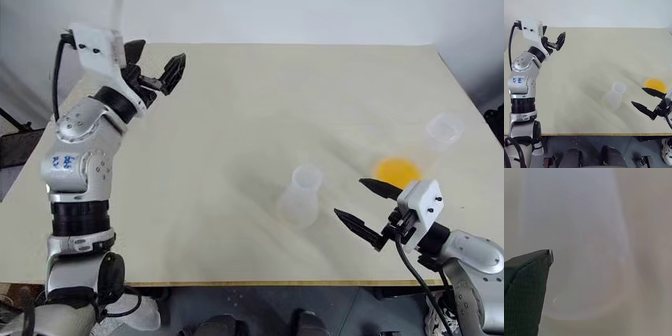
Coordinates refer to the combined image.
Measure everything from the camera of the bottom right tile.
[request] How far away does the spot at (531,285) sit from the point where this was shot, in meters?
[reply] 0.085 m
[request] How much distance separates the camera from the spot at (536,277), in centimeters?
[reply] 8.9 cm
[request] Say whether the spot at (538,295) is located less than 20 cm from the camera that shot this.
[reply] Yes
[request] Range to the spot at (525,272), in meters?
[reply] 0.081 m
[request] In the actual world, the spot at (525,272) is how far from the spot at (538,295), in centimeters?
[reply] 1.4 cm
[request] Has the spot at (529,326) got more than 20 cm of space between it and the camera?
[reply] No
